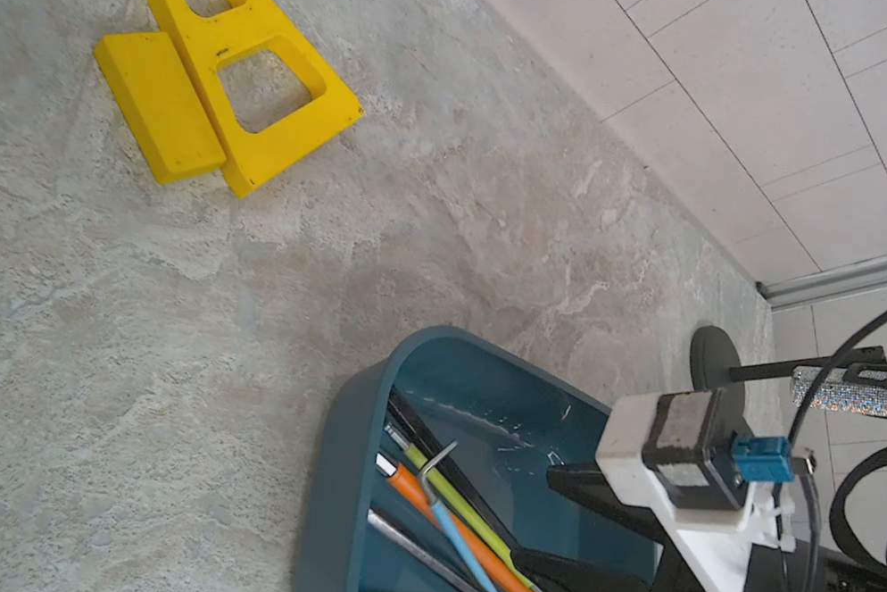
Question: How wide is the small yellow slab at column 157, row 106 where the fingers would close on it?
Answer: 3.1 centimeters

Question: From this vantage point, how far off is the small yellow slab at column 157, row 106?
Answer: 26.3 centimeters

